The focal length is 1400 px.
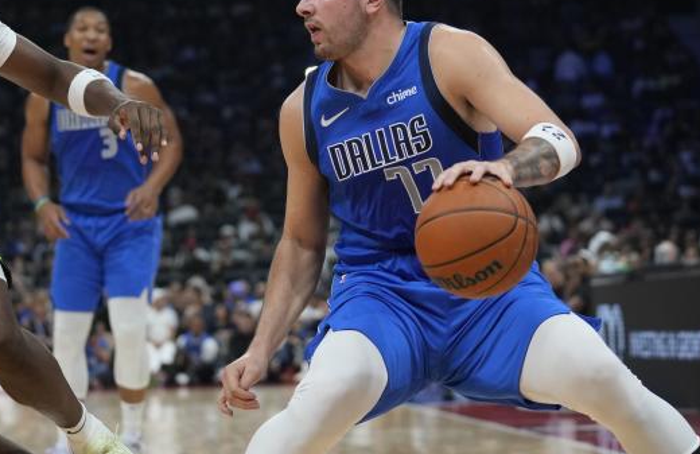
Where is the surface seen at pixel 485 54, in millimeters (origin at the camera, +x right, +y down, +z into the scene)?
(358, -458, 3747)

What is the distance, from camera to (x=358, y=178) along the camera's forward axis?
3.86 metres

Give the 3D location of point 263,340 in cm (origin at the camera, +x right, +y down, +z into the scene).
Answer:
(-23, 30, 367)

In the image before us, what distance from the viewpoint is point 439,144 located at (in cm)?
381

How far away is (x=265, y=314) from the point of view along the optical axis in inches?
149

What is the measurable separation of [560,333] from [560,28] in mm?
23426

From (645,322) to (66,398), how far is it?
888 cm

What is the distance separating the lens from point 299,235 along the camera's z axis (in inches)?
155

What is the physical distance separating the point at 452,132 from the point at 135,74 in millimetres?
3960

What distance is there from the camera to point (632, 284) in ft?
40.7

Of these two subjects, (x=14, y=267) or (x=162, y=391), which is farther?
(x=14, y=267)

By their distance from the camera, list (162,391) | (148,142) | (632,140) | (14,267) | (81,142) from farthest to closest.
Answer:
(632,140)
(14,267)
(162,391)
(81,142)
(148,142)

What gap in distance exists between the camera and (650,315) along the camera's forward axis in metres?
12.0

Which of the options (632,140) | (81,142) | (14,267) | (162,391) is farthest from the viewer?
(632,140)

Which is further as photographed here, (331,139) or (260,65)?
(260,65)

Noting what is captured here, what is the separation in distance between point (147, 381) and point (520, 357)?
437 cm

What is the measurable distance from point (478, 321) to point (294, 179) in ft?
2.19

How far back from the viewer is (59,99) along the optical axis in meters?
4.31

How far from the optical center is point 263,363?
3603 mm

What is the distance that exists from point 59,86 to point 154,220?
3.58 m

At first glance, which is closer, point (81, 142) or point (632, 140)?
point (81, 142)

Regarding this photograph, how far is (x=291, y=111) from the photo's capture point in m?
3.99

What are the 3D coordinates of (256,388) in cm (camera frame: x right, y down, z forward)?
(-106, 182, 1578)
